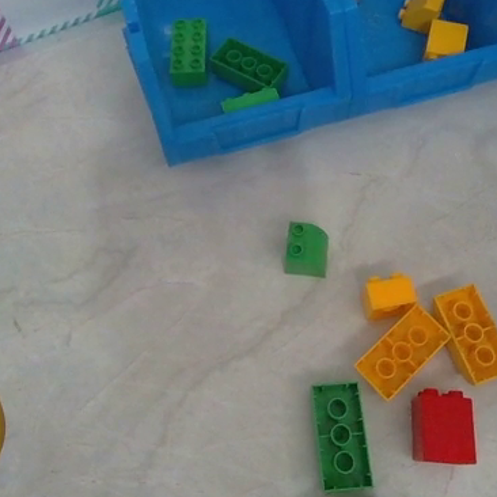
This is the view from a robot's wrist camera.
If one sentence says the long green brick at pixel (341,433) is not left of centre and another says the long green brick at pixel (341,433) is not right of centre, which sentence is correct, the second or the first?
the first
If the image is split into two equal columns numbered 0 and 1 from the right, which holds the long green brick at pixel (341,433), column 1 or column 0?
column 0
